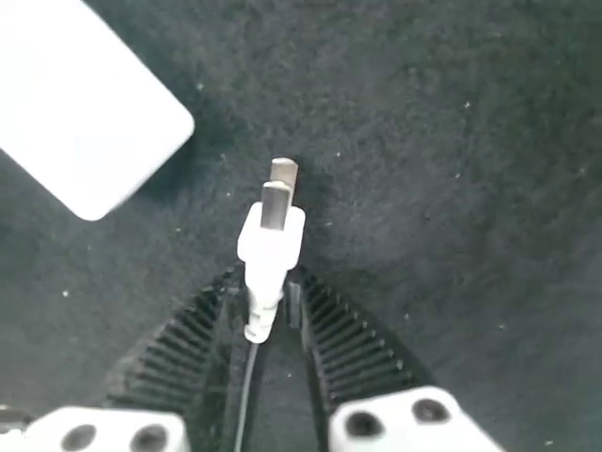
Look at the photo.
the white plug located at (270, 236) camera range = 10.6 cm
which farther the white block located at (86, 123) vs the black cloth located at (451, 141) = the black cloth
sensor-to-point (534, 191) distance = 11.6 cm
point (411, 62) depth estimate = 10.1 cm
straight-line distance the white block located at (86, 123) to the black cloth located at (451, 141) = 8.5 cm
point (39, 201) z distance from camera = 11.0 cm
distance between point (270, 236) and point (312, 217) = 1.5 cm
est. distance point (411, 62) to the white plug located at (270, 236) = 5.4 cm
